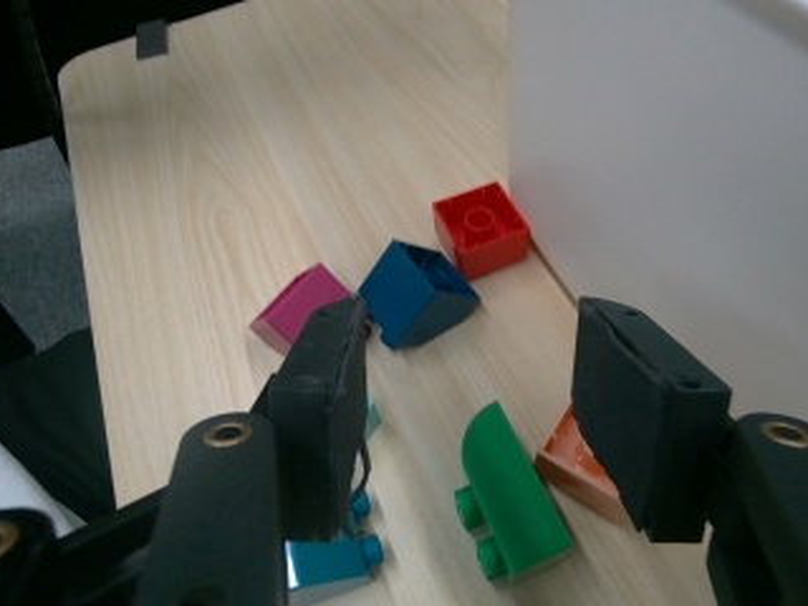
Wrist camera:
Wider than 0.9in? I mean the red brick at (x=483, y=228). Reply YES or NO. YES
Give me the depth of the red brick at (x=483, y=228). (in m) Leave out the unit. 0.231
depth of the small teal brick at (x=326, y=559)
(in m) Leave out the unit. 0.161
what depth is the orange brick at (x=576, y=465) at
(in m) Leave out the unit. 0.174
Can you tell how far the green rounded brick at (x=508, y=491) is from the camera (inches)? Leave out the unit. 6.3
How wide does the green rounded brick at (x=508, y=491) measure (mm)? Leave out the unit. 26
